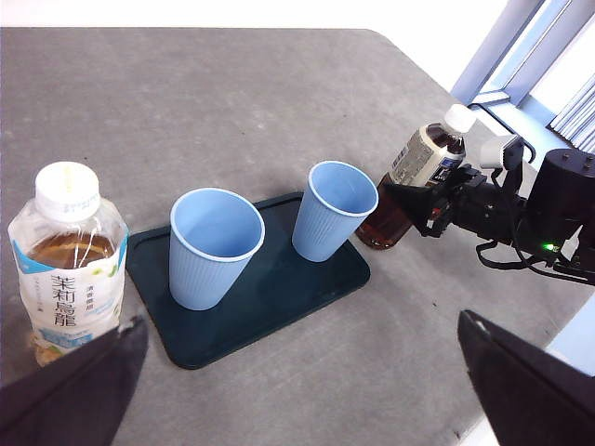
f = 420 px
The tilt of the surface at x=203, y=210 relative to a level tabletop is 79 degrees.
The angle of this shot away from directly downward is 45 degrees.
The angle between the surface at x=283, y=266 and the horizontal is 1 degree.
